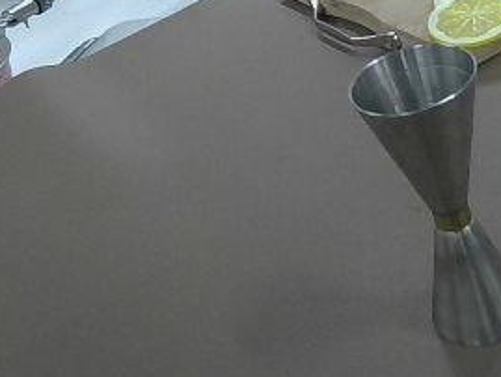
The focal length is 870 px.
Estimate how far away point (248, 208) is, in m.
0.48
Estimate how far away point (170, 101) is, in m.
0.61
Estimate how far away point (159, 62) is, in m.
0.68
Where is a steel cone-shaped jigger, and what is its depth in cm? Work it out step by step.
Pixel: (416, 92)
Edge pixels: (406, 47), (471, 344)
Apparent size = √((471 − 406)² + (344 − 47)²) = 304 px
True size ≈ 12.3 cm
Distance from the camera = focal length × true size / apparent size = 870 × 12.3 / 304 = 35.2 cm
